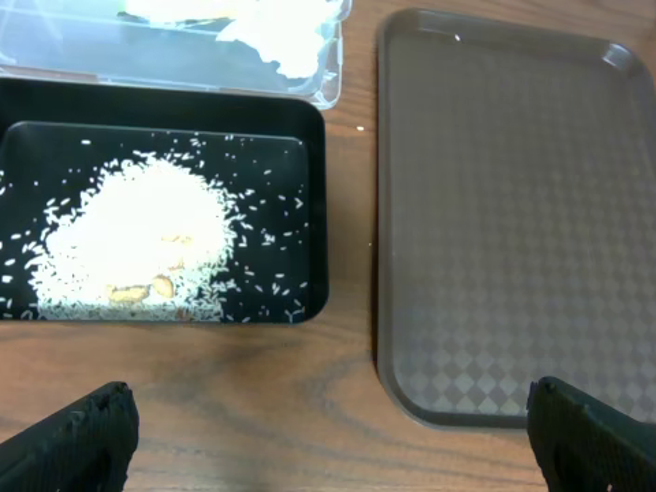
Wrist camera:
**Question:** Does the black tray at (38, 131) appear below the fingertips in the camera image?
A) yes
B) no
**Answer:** B)

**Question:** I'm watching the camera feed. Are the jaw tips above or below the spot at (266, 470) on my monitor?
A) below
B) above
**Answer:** B)

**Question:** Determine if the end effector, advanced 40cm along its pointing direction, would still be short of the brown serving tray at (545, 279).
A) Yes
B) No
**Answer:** B)

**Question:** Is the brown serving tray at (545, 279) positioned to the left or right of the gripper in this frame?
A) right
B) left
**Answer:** A)

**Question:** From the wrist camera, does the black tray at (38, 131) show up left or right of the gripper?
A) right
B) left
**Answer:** B)

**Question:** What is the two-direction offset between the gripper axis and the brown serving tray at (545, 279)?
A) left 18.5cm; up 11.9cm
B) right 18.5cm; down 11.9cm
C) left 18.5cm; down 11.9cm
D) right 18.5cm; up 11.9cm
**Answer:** B)

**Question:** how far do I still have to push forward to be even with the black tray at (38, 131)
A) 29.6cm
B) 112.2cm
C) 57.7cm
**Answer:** A)

